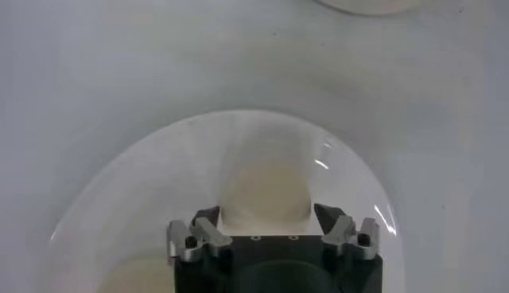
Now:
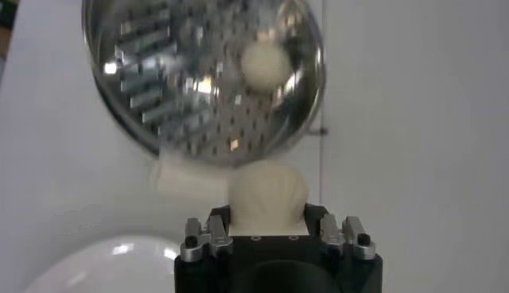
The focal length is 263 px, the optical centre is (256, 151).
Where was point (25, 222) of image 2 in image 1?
[77, 76]
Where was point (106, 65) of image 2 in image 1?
out of view
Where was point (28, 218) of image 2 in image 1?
[81, 70]
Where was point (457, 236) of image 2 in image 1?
out of view
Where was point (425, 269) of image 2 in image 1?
out of view
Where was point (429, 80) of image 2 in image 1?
out of view
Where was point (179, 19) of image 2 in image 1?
out of view
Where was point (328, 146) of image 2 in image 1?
out of view
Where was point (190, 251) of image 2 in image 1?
on the gripper
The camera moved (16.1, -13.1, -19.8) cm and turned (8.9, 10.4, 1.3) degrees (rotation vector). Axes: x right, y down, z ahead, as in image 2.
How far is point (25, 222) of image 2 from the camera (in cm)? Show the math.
Same point in image 1: (77, 76)
Lens distortion: small
With the camera's turn undone = (77, 76) rotated by (-8.9, -10.4, -1.3) degrees = (3, 116)
Disparity in y = 116 - 222 = -106 px
Pixels from centre = 116 - 151 = -35 px
Depth = (focal length * move down - pixels from centre * move ahead) / disparity = (263 * (-13.1) - (-35) * (-19.8)) / (-106) = (-3445.3 - 693) / (-106) = -4138.3 / (-106) = 39.0 cm
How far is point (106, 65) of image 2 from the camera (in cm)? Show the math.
Same point in image 1: out of view, so can't triangulate
Estimated depth ≈ 31.3 cm
